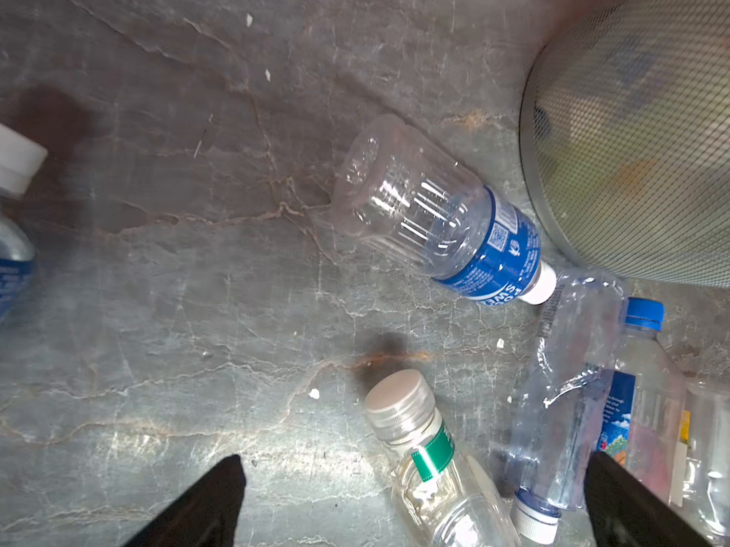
Input: Find the offset of the Pocari Sweat bottle @ (409, 200) from the fingertip point, expressed in the gripper frame. In centimeters, please. Reply in plain English.
Output: 0.2 centimetres left, 4.4 centimetres up and 9.9 centimetres forward, relative to the hand.
